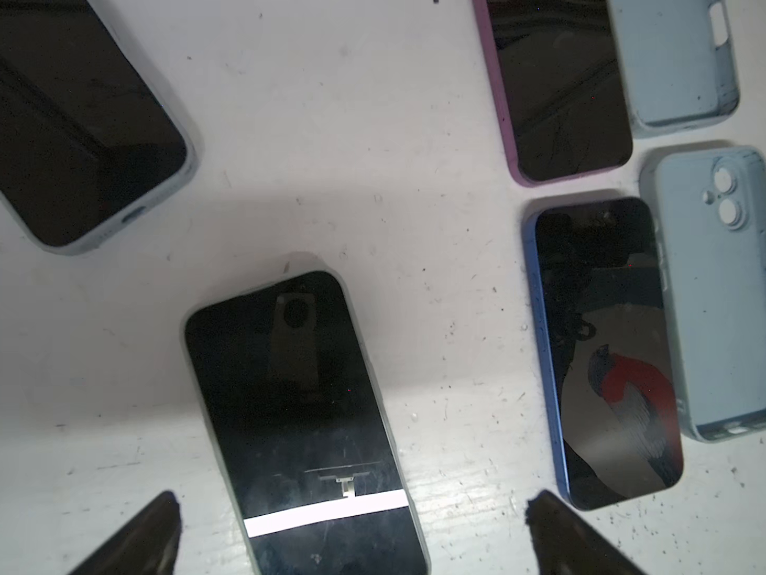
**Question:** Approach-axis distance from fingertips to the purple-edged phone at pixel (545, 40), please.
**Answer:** About 161 millimetres.

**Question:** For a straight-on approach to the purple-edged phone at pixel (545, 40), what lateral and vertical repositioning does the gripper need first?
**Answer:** 101 millimetres to the right; 121 millimetres up.

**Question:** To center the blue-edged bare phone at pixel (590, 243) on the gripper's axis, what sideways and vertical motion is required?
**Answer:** 123 millimetres to the right; 33 millimetres up.

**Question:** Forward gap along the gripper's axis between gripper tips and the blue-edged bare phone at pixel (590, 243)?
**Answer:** About 115 millimetres.

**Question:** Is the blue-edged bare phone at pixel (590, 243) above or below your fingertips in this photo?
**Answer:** Above.

